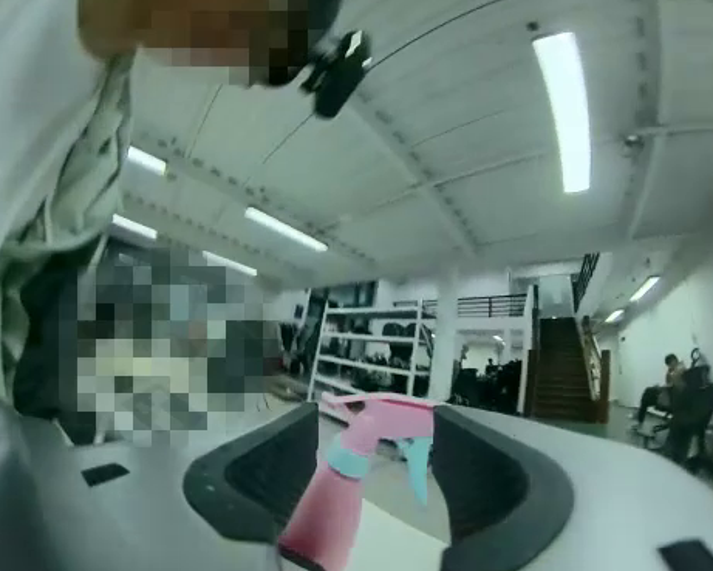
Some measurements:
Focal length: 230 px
Input: What's the depth to the spot at column 574, row 328? Reply in plain English.
Output: Looks like 385 centimetres.
Input: which of the spot at column 310, row 229 and the spot at column 327, row 209 does the camera see from farther away
Reply in plain English.
Output: The spot at column 310, row 229 sits farther back.
Input: How far back from the lens is the spot at column 528, row 249? Reply in plain English.
Output: The camera is 272 centimetres from the spot at column 528, row 249.
Input: Is the spot at column 532, row 209 more remote from the camera than the spot at column 565, row 143? Write 1 for yes and 0 for no.
Output: 1
Input: Can you tell how far the spot at column 508, row 243 is from the camera? Reply in plain English.
Output: Its depth is about 292 centimetres.
Input: Distance of the spot at column 528, row 249 relative to the spot at column 532, row 209? Reply in plain English.
Output: Around 76 centimetres, point to point.
Input: For the log: distance between the spot at column 327, row 209 and the spot at column 310, row 229? Reply in plain English.
Output: They're about 65 centimetres apart.
